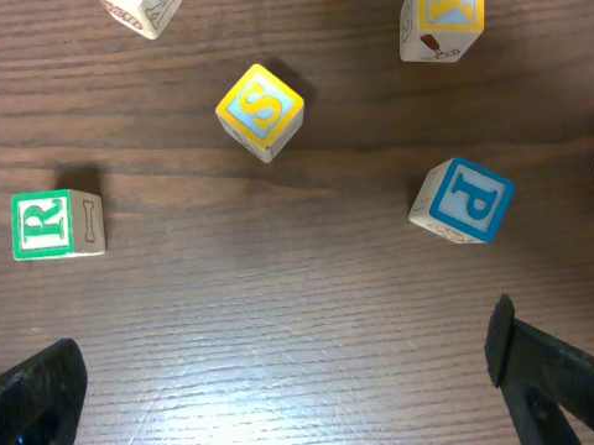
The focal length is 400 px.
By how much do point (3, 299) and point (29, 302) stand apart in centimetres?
1.4

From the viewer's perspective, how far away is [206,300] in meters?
0.203

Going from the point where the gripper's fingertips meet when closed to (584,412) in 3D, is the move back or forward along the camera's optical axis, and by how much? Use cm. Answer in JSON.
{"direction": "back", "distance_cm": 2.6}

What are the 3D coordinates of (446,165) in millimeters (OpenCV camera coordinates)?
(67, -26, 183)

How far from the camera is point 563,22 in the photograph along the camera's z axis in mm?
217

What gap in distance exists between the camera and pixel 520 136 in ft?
0.697

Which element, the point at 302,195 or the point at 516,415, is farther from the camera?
the point at 302,195

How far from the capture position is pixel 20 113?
0.681 feet

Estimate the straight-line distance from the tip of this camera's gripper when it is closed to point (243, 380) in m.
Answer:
0.117

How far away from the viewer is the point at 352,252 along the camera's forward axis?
0.676 ft

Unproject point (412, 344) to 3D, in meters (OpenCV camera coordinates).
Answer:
(0.058, 0.061, 0.204)

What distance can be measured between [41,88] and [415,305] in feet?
0.749

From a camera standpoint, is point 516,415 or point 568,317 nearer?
point 516,415

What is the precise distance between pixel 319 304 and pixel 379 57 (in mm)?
133

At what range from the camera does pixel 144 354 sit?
0.657ft

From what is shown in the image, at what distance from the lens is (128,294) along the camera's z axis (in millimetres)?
202

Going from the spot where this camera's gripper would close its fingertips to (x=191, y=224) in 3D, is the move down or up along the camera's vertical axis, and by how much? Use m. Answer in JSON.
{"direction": "up", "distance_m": 0.033}

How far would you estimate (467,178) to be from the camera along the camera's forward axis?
0.179 meters

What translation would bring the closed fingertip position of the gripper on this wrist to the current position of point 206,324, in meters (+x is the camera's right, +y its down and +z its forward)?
(-0.042, 0.017, 0.107)

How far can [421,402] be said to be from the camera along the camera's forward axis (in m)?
0.202

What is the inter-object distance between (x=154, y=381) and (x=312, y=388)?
0.080 metres

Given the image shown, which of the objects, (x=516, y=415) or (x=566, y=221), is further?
(x=566, y=221)

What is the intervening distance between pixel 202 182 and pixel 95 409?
12.8 centimetres

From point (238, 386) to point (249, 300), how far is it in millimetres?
43

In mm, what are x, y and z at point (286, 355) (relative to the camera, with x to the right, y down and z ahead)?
(-5, 67, 202)
